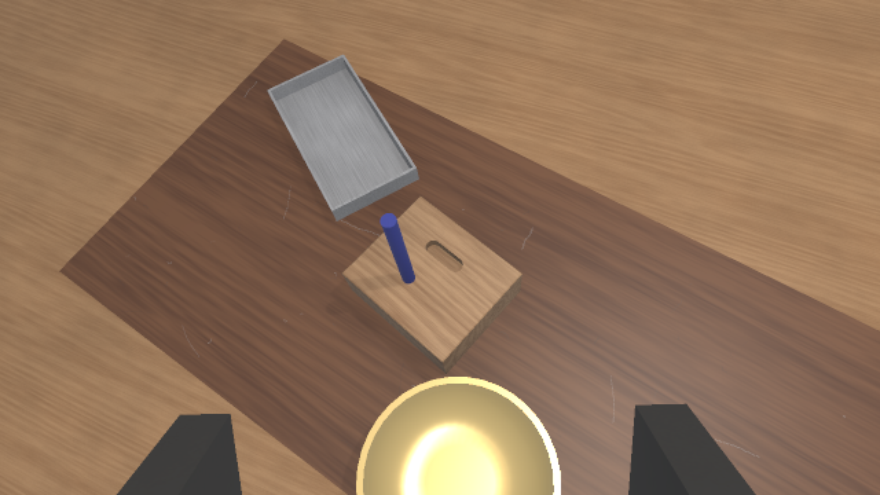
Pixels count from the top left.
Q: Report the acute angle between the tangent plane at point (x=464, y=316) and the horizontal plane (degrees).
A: 0
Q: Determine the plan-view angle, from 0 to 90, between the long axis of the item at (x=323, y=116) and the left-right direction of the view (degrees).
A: 61
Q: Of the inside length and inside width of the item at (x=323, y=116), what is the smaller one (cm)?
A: 5.2
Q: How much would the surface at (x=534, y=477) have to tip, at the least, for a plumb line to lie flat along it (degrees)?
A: 43
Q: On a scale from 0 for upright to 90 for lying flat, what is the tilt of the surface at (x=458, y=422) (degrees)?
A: 67
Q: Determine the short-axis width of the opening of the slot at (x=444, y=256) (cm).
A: 0.8
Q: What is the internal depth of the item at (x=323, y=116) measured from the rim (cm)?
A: 1.0
